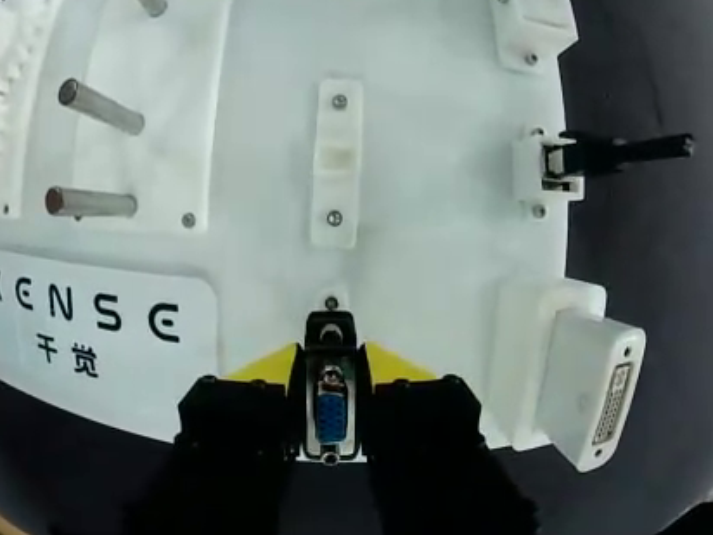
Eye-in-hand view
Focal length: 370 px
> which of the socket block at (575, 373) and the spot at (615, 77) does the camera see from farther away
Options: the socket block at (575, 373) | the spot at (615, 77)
the spot at (615, 77)
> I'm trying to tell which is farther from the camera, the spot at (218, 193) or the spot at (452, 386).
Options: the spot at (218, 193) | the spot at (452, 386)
the spot at (218, 193)
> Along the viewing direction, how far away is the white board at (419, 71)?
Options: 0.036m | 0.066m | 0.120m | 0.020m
0.120m
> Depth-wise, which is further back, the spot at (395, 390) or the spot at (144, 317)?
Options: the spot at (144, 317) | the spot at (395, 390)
the spot at (144, 317)
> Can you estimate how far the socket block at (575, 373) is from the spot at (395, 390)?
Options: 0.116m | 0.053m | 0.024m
0.053m
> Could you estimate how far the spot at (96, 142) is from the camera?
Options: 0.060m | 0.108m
0.108m
